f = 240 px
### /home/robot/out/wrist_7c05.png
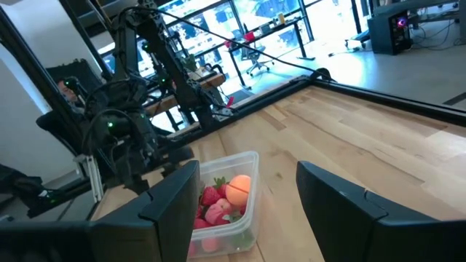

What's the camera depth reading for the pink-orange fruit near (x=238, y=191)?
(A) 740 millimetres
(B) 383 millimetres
B
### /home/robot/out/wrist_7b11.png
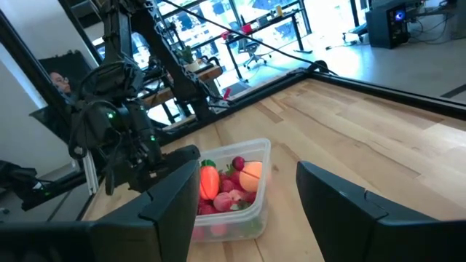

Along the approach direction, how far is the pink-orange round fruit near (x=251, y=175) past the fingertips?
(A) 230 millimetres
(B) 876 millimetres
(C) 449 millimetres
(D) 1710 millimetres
A
